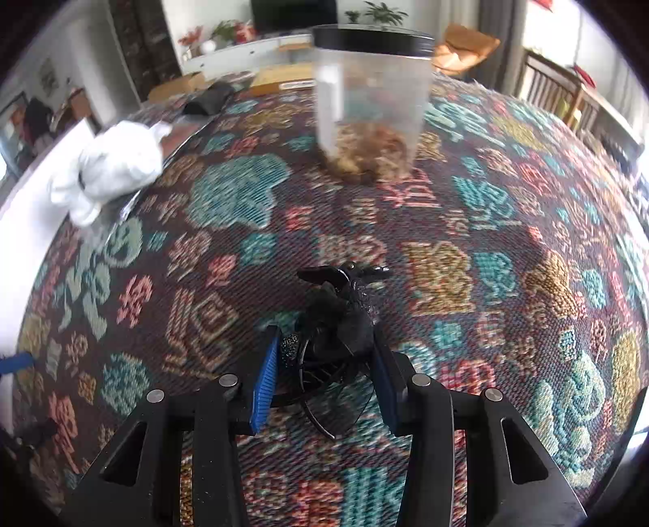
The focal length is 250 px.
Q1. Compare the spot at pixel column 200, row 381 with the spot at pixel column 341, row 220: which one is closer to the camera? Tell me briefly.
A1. The spot at pixel column 200, row 381 is closer.

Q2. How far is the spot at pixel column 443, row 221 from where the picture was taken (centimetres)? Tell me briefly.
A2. 16.3 centimetres.

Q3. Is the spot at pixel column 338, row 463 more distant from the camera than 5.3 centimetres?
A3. yes

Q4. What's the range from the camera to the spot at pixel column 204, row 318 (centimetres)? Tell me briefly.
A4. Looks like 13.8 centimetres.

